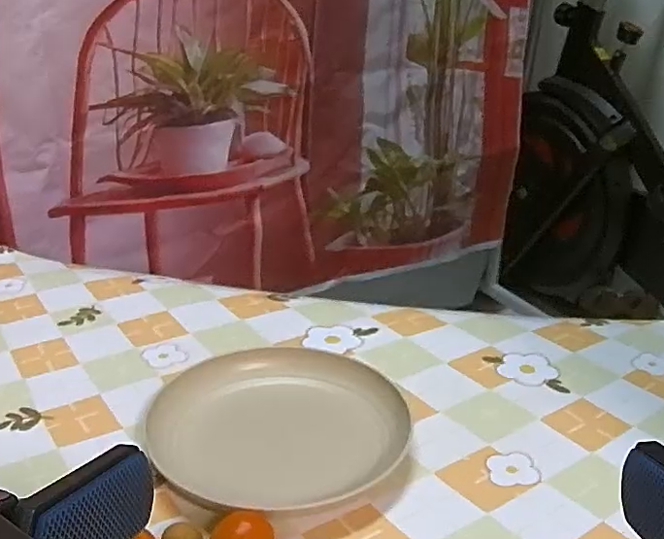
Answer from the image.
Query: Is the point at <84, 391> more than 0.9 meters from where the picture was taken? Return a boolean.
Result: False
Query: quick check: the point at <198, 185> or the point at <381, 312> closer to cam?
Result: The point at <381, 312> is nearer the lens.
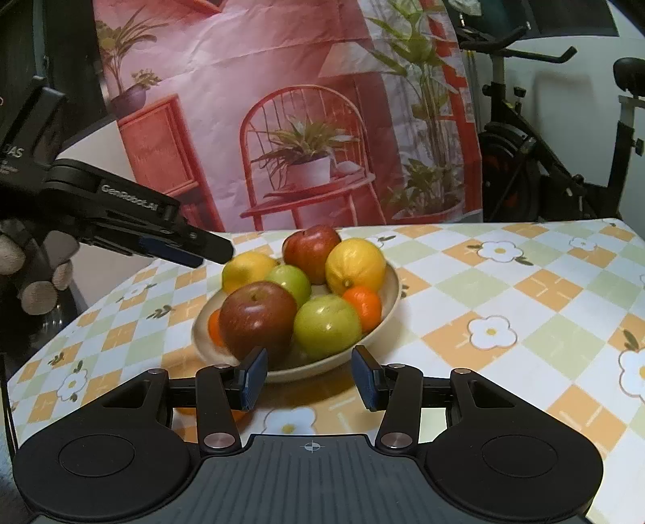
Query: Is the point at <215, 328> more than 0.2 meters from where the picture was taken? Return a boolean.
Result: True
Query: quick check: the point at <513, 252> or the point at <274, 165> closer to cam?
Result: The point at <513, 252> is nearer the lens.
